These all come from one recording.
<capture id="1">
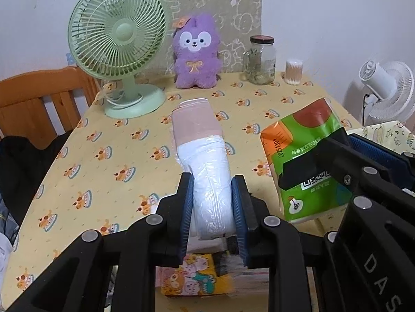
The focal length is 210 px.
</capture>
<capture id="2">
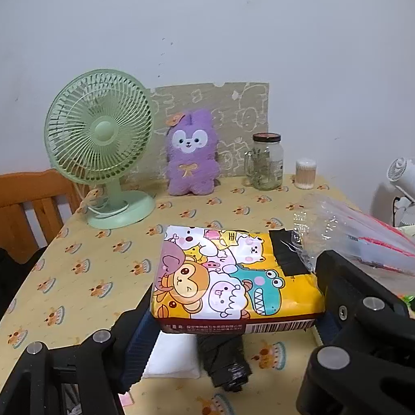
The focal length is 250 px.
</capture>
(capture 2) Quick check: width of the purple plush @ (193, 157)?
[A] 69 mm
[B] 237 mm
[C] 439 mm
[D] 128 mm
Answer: D
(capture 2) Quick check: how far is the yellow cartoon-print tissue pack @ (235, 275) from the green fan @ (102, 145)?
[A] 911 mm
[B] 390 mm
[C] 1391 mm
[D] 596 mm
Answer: B
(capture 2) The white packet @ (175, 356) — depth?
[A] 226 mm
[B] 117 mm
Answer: A
